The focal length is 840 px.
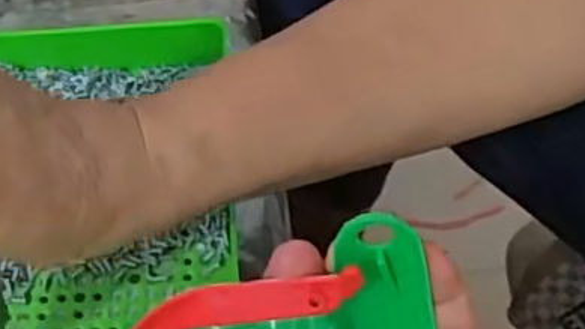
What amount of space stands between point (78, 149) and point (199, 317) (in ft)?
0.200

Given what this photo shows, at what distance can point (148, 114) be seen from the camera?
10.07 inches

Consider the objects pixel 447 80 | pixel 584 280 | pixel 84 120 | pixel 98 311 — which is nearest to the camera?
pixel 84 120

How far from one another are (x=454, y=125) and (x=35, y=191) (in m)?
0.145

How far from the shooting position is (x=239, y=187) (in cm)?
26.3

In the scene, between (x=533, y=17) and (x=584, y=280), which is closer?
(x=533, y=17)

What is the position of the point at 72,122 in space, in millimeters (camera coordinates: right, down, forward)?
(-62, -12, 235)

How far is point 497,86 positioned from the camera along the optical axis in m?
0.289

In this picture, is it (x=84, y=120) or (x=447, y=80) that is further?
(x=447, y=80)

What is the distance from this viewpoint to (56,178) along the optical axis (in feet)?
0.727

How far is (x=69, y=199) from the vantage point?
0.739ft

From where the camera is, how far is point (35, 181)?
0.216 meters

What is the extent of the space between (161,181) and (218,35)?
0.145 meters

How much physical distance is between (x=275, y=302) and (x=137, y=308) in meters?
0.097

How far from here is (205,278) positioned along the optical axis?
332mm

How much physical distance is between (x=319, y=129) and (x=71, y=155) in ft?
0.261

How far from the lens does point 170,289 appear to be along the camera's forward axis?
0.329 meters

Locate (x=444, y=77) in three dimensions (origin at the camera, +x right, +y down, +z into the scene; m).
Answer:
(0.049, -0.028, 0.277)

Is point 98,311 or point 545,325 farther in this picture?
point 545,325

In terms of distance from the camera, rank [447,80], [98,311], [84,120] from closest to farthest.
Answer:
1. [84,120]
2. [447,80]
3. [98,311]

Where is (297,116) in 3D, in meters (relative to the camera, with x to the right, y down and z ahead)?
(0.001, -0.015, 0.261)

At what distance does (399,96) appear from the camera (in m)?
0.272
